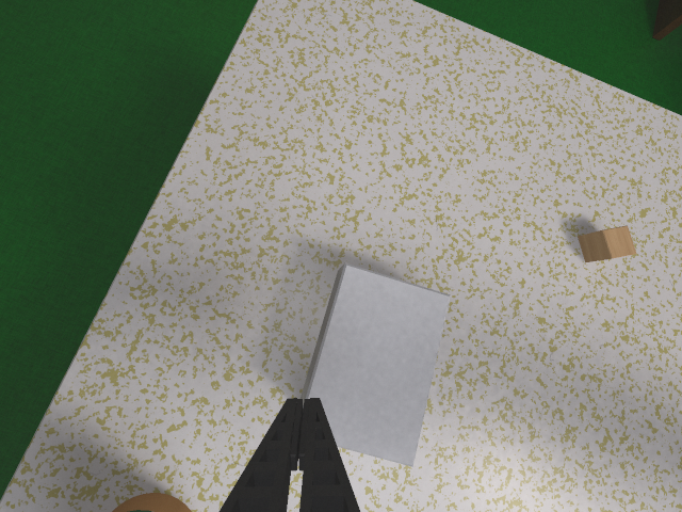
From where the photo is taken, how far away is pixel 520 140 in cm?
23.8

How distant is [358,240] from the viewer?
211 millimetres

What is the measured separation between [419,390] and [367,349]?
35 mm

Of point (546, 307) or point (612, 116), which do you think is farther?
point (612, 116)

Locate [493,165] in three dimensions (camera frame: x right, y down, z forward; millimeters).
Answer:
(119, -70, 232)

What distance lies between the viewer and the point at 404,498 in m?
0.188

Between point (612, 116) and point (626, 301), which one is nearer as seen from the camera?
point (626, 301)

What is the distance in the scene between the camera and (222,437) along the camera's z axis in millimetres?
183

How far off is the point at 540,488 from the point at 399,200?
21.5cm

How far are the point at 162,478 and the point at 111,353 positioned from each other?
8.0 centimetres

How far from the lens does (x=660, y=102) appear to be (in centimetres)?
104.4

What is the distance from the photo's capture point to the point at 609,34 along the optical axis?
1.067 m

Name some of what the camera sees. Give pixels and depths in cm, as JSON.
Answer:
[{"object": "block", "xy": [376, 362], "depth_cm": 15.8}]

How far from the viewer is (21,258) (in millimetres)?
748

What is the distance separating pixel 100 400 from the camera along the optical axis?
7.03 inches

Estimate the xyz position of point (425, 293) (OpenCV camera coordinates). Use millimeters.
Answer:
(47, 21, 167)

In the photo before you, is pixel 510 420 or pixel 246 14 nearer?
pixel 510 420

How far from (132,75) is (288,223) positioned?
984 mm
